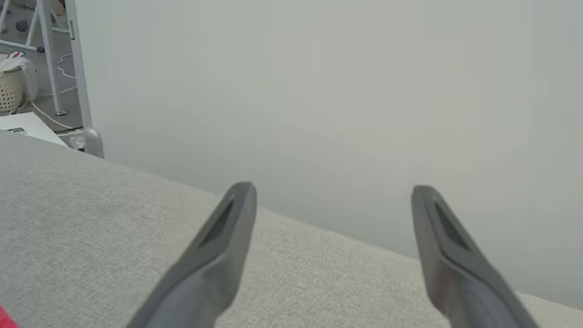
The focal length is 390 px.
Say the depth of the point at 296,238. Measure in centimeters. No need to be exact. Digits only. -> 37
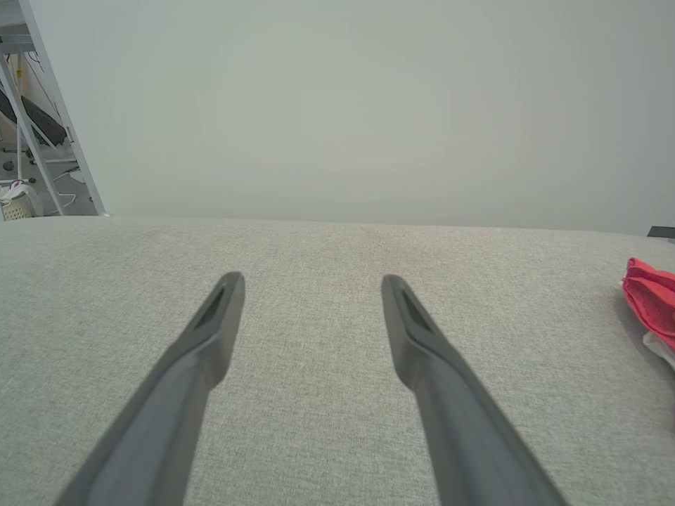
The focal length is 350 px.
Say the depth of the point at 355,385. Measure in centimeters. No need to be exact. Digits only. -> 23
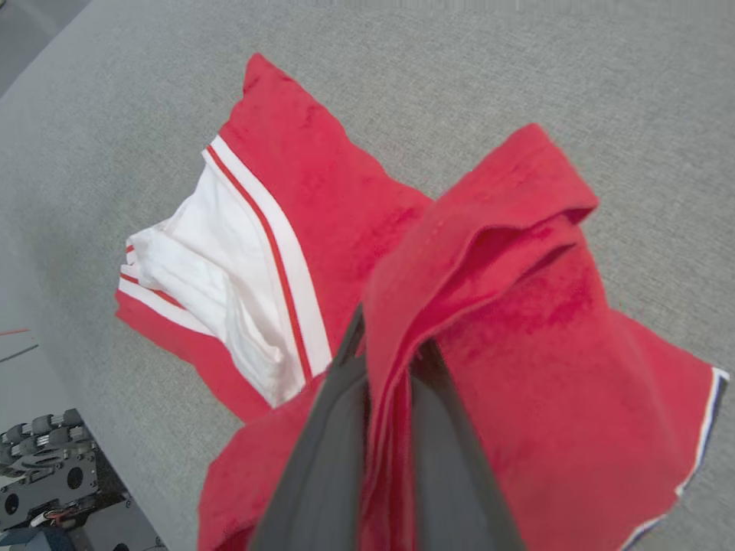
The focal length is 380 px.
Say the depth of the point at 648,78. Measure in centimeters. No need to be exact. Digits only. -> 19
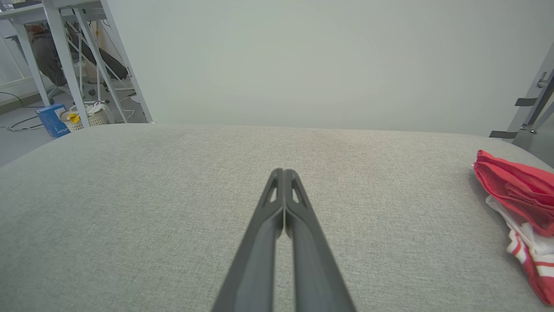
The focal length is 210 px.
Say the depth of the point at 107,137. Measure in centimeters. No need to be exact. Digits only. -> 44
